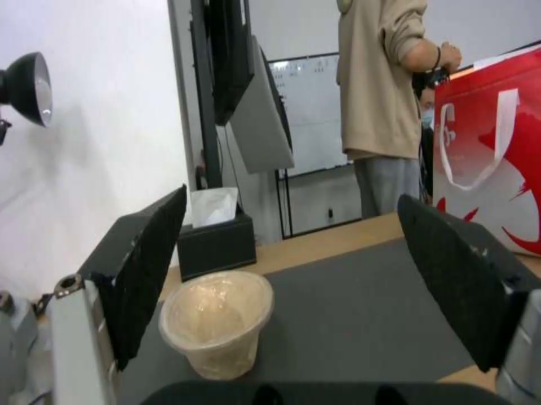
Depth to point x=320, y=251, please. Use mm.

733

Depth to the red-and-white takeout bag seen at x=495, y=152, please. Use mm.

466

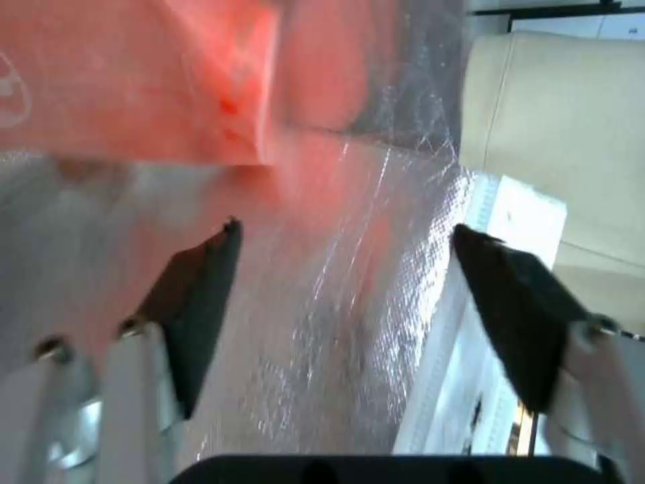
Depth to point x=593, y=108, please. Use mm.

486

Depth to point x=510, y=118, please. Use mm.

541

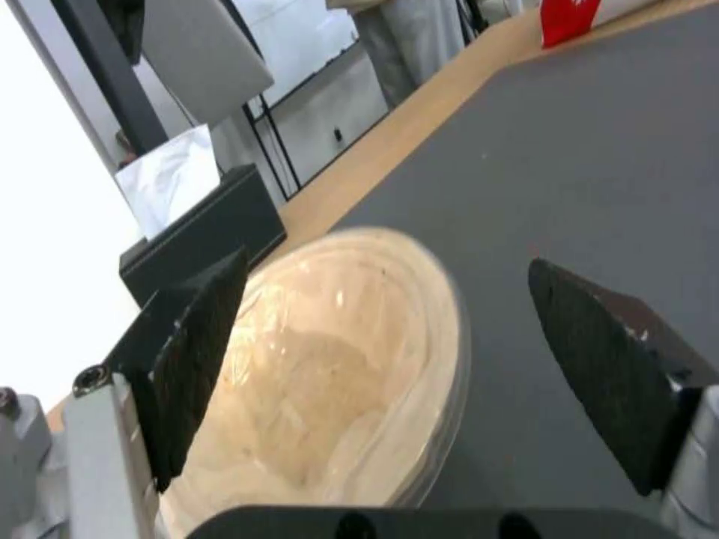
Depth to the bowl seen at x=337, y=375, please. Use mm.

217

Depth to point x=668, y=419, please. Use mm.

71

